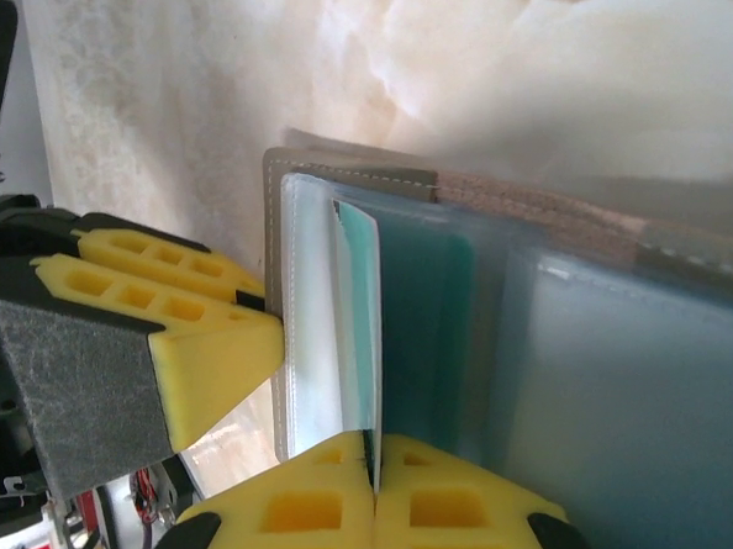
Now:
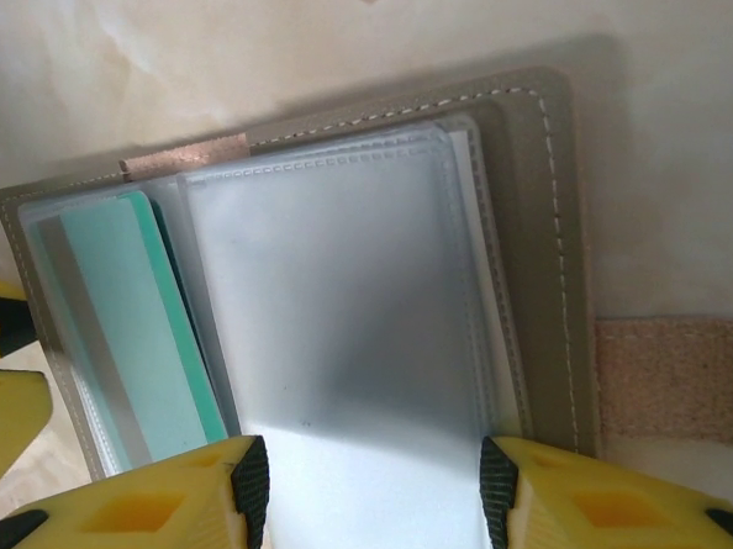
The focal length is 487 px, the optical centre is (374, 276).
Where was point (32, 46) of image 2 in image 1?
[299, 90]
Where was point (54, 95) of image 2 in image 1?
[312, 138]
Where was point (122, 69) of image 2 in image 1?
[387, 114]
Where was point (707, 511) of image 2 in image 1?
on the gripper
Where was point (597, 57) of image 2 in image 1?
out of view
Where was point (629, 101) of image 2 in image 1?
out of view
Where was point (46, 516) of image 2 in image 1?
on the gripper
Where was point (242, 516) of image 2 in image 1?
on the gripper
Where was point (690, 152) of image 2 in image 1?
out of view
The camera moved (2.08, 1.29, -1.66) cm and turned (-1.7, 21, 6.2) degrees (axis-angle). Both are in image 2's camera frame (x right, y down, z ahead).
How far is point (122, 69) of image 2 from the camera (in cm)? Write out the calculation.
Same point in image 1: (387, 114)
Lens distortion: small
Corrected for the turn = (387, 114) rotated by (1.7, -21, -6.2) degrees = (181, 96)
Disparity in x = 181 - 122 = 59 px
Pixels from centre = 181 - 374 = -193 px
Depth = (focal length · move right - pixels from centre · move ahead) / disparity = (487 · 2.08 - (-193) · (-1.66)) / 59 = (1012.96 - 320.38) / 59 = 692.58 / 59 = 11.7 cm
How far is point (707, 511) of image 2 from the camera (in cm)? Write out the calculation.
Same point in image 1: it moves with the camera, so can't triangulate
Depth ≈ 6.2 cm
